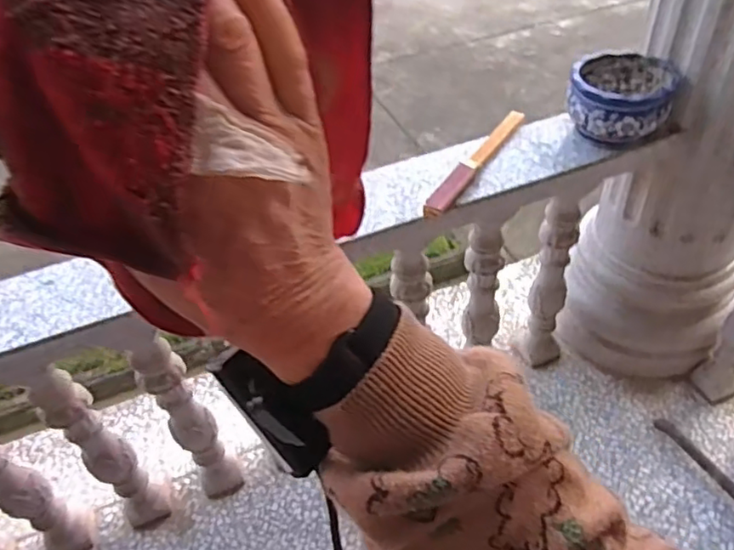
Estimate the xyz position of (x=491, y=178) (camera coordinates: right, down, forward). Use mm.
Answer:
(259, -193, 1249)

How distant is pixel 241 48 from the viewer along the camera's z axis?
0.194 m

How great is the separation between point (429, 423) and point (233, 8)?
171mm

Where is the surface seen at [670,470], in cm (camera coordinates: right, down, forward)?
(80.8, 52.2, 151.1)

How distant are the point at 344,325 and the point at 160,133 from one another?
10.5 cm

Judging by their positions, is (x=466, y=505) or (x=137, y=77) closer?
(x=137, y=77)

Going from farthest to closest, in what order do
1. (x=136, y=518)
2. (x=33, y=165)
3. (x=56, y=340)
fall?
(x=136, y=518), (x=56, y=340), (x=33, y=165)

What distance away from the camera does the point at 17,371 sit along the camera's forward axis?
1.089 metres

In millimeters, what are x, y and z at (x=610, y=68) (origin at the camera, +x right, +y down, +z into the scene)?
(524, -435, 1308)

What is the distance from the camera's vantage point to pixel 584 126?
4.126ft

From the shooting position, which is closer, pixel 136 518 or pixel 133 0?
pixel 133 0

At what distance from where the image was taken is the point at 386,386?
0.816 ft

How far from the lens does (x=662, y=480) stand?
1.496 metres

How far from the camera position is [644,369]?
1.711m

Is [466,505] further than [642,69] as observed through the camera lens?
No

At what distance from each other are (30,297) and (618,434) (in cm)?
145.3

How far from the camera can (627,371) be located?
5.665ft

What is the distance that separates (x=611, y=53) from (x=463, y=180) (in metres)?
0.446

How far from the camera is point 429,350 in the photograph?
10.49 inches

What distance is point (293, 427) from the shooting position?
288mm

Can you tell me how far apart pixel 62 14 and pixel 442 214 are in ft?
3.408

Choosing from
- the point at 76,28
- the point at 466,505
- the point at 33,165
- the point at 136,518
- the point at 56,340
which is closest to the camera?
the point at 76,28

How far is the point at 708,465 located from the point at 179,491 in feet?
4.570
